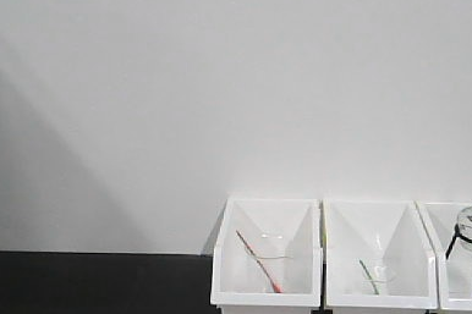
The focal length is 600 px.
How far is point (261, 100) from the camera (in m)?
0.96
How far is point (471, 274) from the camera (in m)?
1.01
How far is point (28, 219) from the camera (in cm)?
106.7
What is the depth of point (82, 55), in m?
0.94
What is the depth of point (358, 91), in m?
0.95
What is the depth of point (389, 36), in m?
0.92
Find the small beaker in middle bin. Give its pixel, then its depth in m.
(373, 284), 0.967 m
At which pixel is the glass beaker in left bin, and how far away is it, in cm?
(268, 252), 104.3 cm
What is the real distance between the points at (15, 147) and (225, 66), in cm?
38.5
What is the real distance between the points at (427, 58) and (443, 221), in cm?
27.2
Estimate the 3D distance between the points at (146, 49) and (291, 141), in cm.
27.0
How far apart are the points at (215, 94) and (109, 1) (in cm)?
20.9
